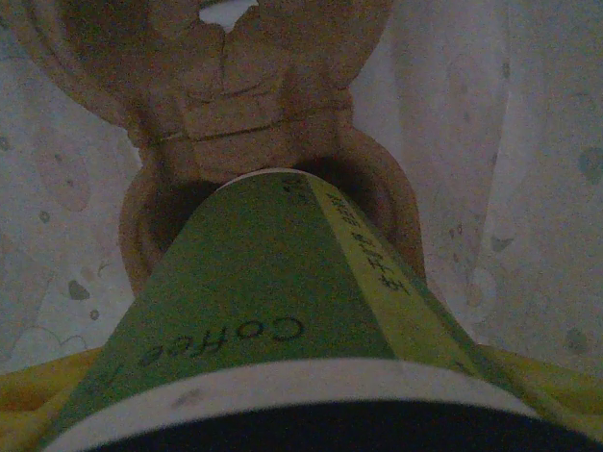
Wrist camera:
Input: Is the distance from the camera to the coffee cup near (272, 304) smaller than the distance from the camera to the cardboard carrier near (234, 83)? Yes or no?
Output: yes
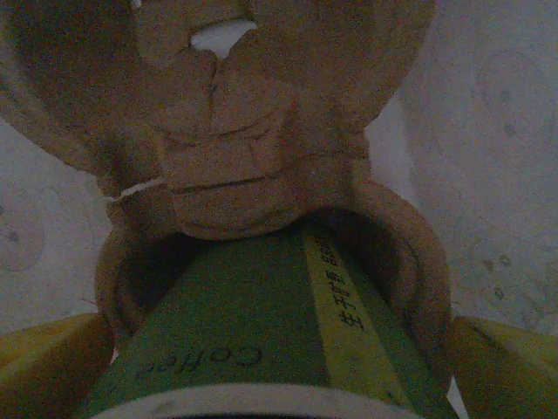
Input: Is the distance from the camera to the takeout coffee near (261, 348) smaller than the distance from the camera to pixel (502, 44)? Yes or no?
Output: yes
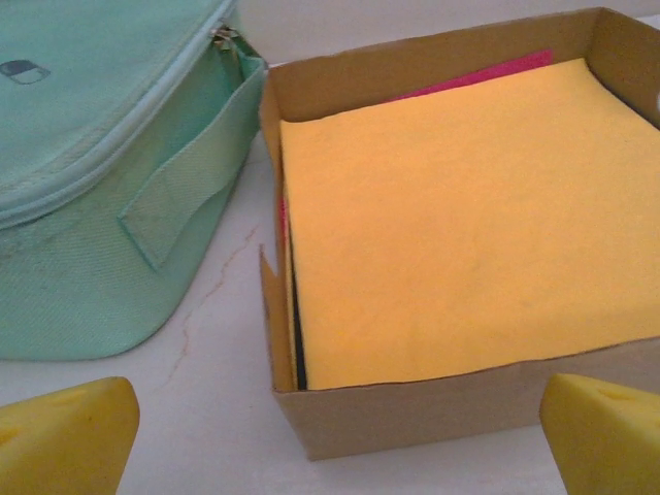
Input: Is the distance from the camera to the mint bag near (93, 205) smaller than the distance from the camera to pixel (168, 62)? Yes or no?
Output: yes
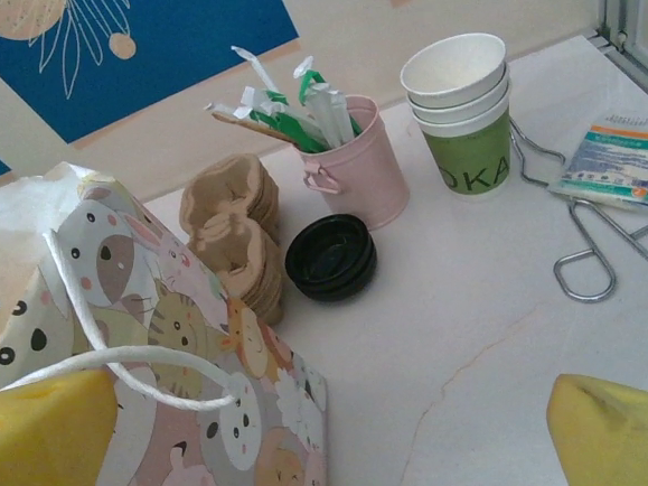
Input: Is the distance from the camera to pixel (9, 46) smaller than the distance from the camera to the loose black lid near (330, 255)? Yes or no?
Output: no
